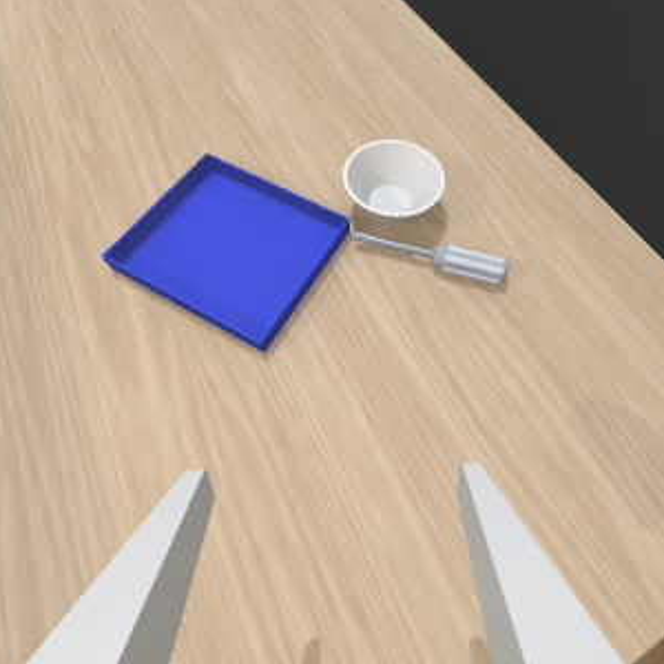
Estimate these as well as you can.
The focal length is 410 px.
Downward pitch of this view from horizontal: 66 deg
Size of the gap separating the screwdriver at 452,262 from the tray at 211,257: 0.9 centimetres
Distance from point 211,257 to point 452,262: 21.2 centimetres
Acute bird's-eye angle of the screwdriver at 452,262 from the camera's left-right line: 17 deg
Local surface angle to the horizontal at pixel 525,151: 0 deg
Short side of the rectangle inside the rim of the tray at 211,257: 13.5 centimetres
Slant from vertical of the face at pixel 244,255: 90 deg
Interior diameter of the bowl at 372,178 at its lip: 8.4 centimetres
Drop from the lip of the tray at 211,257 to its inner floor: 1.7 centimetres
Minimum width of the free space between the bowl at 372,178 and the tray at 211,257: 1.5 centimetres
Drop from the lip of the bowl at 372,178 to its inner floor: 3.3 centimetres
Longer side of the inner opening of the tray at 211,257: 15.5 centimetres
